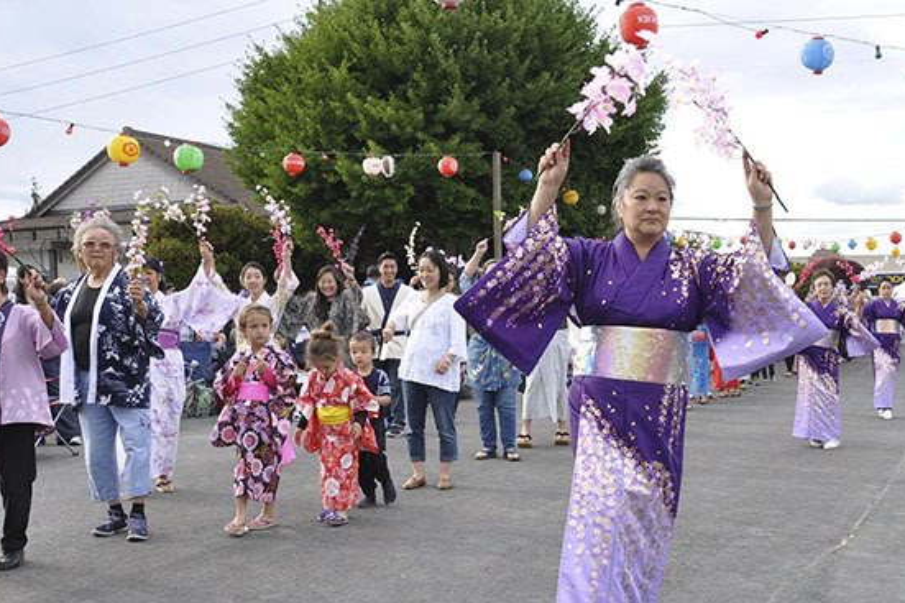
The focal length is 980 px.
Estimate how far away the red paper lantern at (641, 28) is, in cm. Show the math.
Endpoints: (639, 2), (639, 49)
Actual size: about 34.4 cm
Apparent size = 49 - 2 = 47 px
Depth = focal length * actual size / apparent size = 980 * 34.4 / 47 = 717.3 cm
